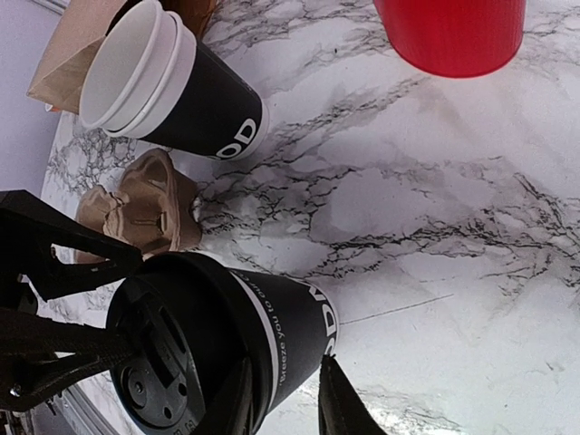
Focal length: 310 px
Operator: camera to the surface at column 234, row 422 distance pls
A rough figure will do.
Robot: 6 centimetres
Operator: Note to self: check how much farther the surface at column 204, row 23 is from the camera than the surface at column 116, row 107. A rough figure will do.
Robot: 18 centimetres
Operator: What's the camera depth reading for the surface at column 114, row 247? A rough figure will do.
Robot: 14 centimetres
Operator: how far away is the surface at column 116, row 107 from the surface at column 114, row 247
A rough figure will do.
Robot: 7 centimetres
Operator: Estimate depth: the surface at column 323, row 230. A rough figure will do.
Robot: 21 centimetres
Operator: Estimate how far from the lens the surface at column 281, row 146 is. A rough figure will do.
Robot: 24 centimetres
Operator: What's the z-distance of the surface at column 318, row 360 from the camera? A rough figure will do.
Robot: 15 centimetres
